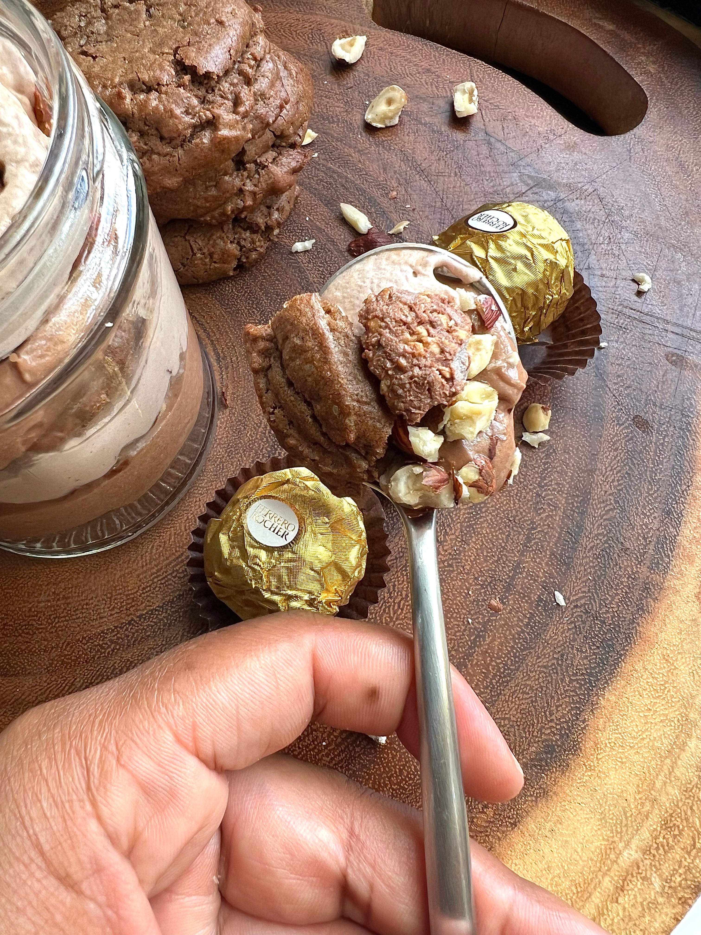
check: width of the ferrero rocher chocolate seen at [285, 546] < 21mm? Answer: No
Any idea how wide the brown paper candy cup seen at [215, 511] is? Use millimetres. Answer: I'd say 43mm.
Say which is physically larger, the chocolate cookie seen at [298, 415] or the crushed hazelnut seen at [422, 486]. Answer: Larger one: the chocolate cookie.
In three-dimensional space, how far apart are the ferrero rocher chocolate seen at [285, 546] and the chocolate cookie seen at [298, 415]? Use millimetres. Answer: ~37mm
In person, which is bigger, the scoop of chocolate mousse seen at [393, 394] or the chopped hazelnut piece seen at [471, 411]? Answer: The scoop of chocolate mousse is bigger in reality.
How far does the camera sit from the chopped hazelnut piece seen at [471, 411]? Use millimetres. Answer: That's 164mm.
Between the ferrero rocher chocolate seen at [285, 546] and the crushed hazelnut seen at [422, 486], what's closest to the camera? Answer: The crushed hazelnut is nearer the lens.
